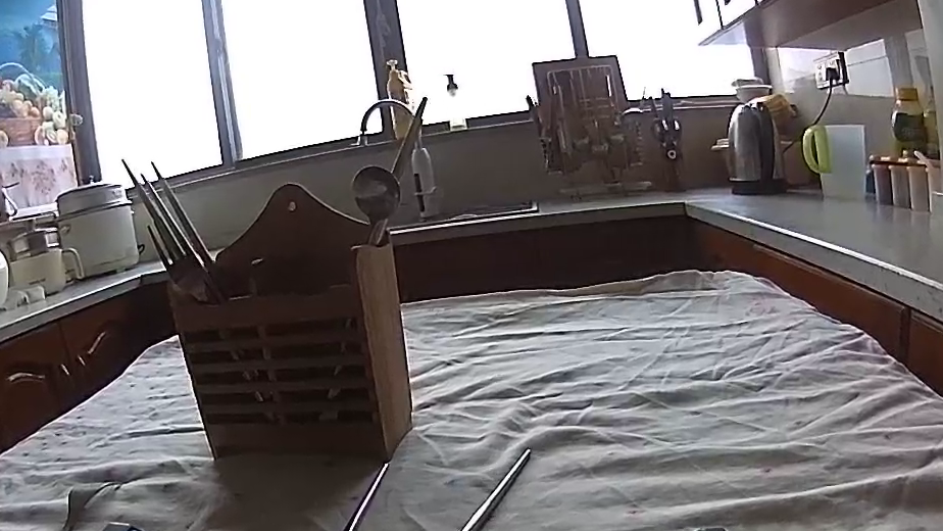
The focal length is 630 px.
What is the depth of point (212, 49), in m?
2.157
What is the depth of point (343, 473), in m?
0.393
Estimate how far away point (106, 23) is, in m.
2.208
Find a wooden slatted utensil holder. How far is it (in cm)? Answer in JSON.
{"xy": [298, 361], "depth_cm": 40.4}
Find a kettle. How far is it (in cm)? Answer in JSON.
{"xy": [752, 136], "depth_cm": 128.3}
